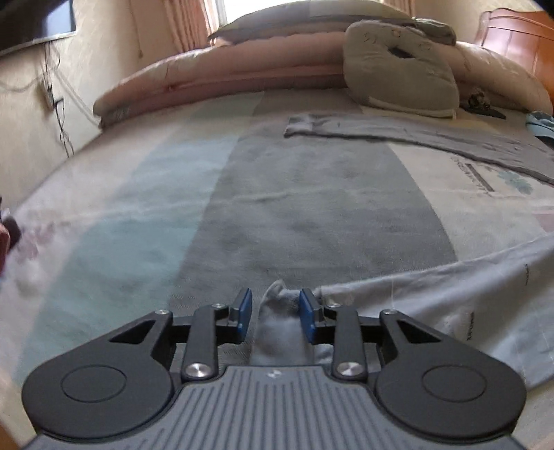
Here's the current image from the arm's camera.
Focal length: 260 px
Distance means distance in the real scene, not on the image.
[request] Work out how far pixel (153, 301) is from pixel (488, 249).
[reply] About 306 millimeters
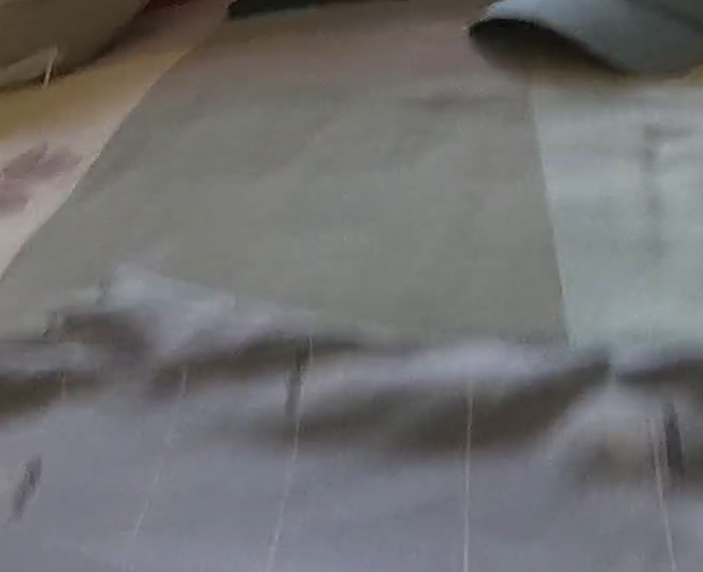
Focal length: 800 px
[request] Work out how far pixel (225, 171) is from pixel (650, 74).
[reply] About 256 millimeters
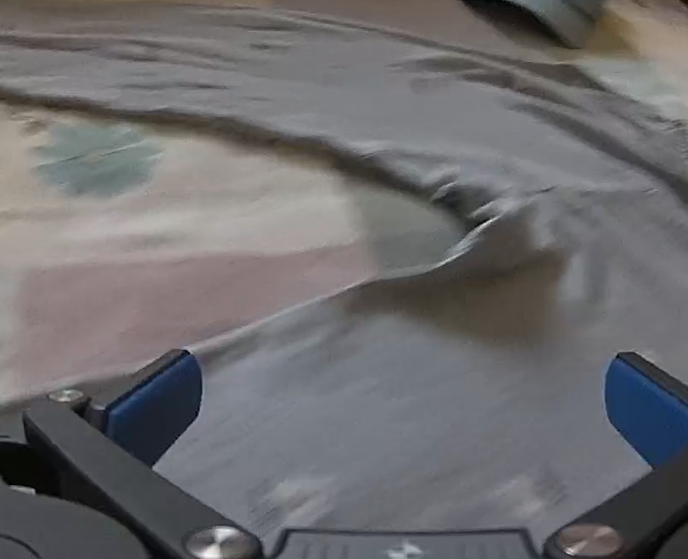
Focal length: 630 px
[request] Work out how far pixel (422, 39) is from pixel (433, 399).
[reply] About 339 millimeters
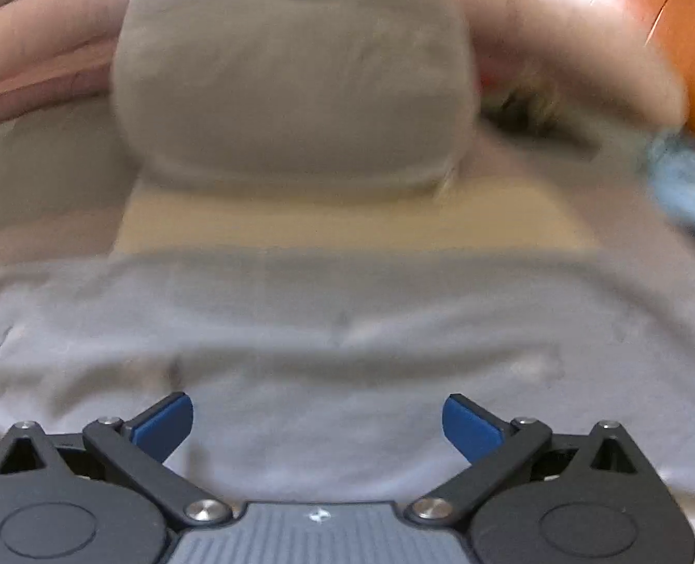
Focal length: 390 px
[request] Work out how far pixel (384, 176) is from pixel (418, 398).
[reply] About 157 millimeters
